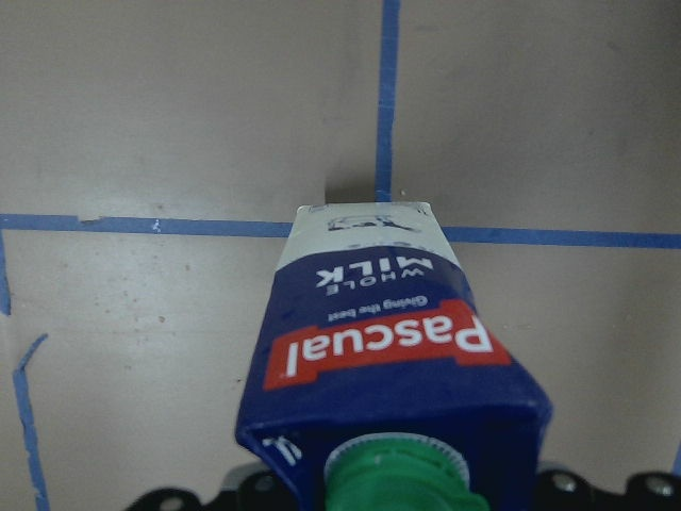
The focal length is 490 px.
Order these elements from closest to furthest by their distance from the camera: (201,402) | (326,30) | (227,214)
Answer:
1. (326,30)
2. (227,214)
3. (201,402)

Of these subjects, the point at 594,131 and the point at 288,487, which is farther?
the point at 594,131

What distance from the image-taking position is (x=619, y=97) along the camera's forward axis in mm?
293

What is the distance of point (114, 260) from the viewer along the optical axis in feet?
1.046

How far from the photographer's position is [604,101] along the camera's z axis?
0.293 meters

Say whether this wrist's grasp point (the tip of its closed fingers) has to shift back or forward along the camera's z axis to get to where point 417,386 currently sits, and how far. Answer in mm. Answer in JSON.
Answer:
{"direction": "back", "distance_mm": 45}

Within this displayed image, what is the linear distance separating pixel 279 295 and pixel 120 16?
211mm

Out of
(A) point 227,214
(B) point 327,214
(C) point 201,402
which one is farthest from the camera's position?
(C) point 201,402

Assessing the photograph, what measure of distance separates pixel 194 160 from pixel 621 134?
26.0 centimetres

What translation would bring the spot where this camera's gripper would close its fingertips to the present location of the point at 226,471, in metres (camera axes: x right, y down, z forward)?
(-0.099, 0.103, 0.209)

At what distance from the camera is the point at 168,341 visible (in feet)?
1.104

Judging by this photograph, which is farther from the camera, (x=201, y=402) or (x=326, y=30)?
(x=201, y=402)

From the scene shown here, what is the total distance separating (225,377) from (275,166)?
0.497 feet

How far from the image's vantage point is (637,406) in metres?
0.358

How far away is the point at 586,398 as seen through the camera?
35.5 centimetres

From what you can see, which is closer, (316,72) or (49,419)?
(316,72)

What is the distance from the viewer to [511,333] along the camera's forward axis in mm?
338

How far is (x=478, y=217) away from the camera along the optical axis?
314mm

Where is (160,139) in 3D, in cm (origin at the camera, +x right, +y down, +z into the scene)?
(-10.9, -6.9, 29.7)

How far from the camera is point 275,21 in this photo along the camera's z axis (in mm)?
278

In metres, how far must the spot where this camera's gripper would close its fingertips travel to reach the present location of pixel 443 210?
0.182

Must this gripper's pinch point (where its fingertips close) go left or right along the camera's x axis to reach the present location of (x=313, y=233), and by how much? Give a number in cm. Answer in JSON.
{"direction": "left", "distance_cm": 2.5}

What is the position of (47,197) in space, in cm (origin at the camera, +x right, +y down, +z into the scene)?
(-18.3, -3.6, 30.6)

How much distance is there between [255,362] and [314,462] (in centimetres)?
3.1

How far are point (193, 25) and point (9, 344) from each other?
245 millimetres

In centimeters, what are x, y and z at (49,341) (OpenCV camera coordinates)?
(-19.9, 5.8, 33.6)

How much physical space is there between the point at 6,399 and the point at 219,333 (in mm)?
163
